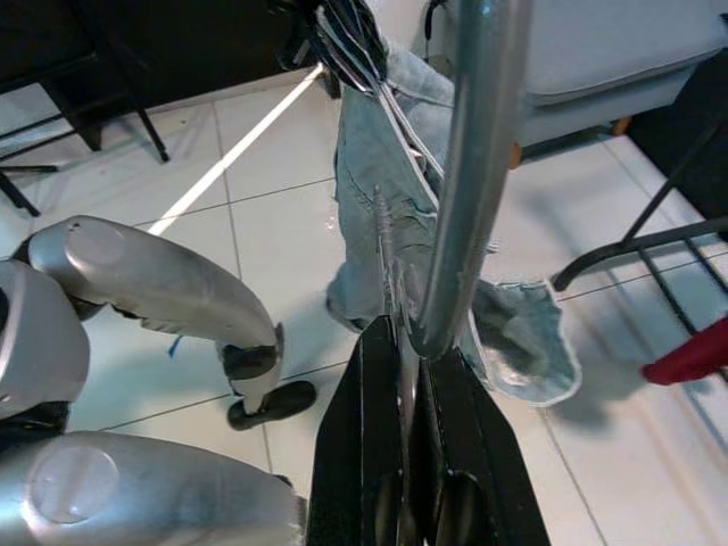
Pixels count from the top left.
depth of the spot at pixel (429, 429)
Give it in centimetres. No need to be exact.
Approx. 7 centimetres.

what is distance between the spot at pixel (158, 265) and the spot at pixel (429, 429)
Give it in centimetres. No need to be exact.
Approx. 39 centimetres.

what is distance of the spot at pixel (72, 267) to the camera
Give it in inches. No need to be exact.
Approx. 14 inches.

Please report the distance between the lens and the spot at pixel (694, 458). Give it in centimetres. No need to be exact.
Approx. 85 centimetres.

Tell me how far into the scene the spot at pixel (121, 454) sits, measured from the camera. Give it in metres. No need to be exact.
Approx. 0.30 metres.

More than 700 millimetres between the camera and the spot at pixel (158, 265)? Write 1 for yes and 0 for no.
0

